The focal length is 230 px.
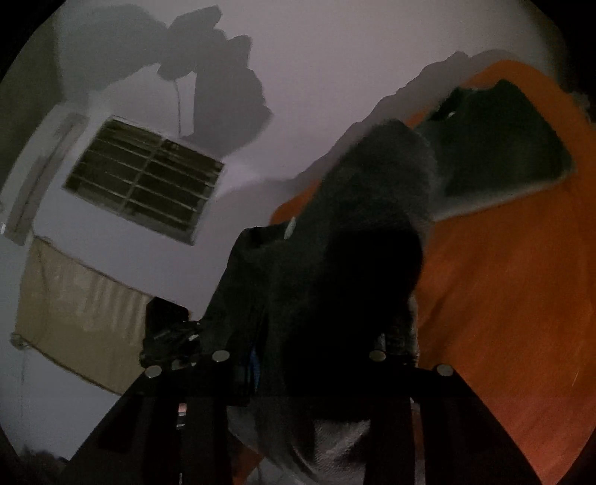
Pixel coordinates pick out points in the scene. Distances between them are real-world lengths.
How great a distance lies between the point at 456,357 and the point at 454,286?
16.1 cm

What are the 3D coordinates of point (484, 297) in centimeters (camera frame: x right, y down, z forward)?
(39.1, 10.0, 35.6)

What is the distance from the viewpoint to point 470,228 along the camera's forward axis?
43.2cm

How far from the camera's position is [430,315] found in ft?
1.503

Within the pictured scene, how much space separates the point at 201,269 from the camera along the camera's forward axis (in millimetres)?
1223

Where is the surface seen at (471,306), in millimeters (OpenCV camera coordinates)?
(372, 120, 376)

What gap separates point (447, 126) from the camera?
0.476 metres

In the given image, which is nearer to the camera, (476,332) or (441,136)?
(476,332)

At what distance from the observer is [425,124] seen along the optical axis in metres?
0.541

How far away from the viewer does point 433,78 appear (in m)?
0.570

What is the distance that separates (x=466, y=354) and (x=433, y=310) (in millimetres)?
138

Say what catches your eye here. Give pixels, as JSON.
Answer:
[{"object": "garment", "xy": [354, 243]}, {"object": "barred window vent", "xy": [145, 179]}]

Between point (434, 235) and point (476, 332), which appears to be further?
point (434, 235)

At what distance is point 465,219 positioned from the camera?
17.76 inches

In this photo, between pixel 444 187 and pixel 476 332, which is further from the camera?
pixel 444 187

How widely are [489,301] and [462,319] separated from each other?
0.074m

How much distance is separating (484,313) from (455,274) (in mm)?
123

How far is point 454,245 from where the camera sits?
461 mm
